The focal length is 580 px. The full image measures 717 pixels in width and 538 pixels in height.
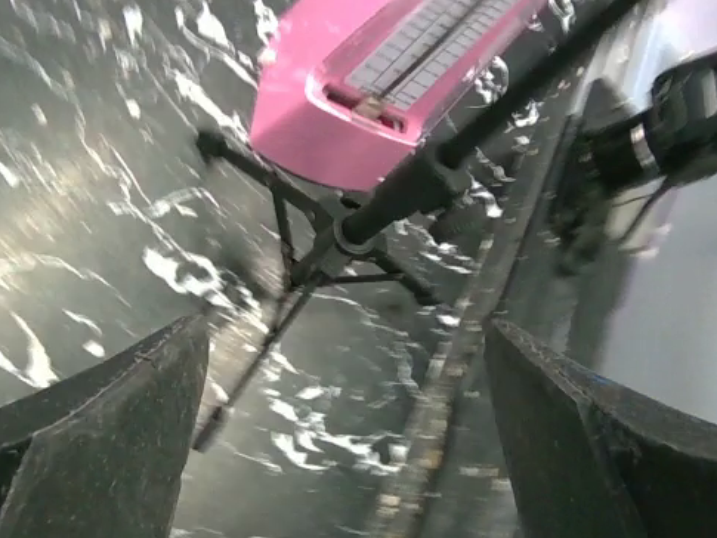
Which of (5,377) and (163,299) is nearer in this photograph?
(5,377)

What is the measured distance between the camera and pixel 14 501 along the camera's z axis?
2.54 inches

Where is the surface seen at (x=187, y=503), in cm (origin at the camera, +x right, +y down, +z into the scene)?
(-9.0, 12.3, 30.2)

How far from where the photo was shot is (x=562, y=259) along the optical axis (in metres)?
0.507

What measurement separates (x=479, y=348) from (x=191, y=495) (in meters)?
0.232

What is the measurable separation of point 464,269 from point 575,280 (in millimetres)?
130

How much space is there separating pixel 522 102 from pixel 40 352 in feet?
0.811

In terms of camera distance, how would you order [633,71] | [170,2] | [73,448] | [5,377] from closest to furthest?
[73,448] < [5,377] < [170,2] < [633,71]

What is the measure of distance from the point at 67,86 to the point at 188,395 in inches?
9.82

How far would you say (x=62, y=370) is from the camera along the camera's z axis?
28.3 cm

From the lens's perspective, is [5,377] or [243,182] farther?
[243,182]

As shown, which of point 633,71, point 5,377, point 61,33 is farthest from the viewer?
point 633,71

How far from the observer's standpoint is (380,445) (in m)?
0.371

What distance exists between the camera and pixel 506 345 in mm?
131

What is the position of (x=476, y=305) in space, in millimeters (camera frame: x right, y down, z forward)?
(90, 28, 443)

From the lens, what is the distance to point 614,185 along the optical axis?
54.2 centimetres

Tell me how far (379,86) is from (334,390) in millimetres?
184

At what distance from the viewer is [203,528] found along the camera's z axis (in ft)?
0.996

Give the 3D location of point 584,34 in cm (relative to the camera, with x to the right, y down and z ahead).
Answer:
(6.0, -6.2, 15.2)

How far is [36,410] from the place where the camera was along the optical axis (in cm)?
8.5

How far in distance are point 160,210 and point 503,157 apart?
294 millimetres

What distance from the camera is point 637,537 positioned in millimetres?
72

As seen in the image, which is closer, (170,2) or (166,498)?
(166,498)
